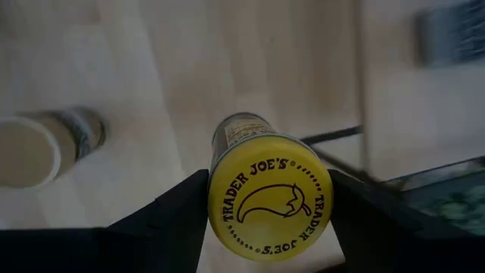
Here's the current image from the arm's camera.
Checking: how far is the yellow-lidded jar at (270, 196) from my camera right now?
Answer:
0.087 m.
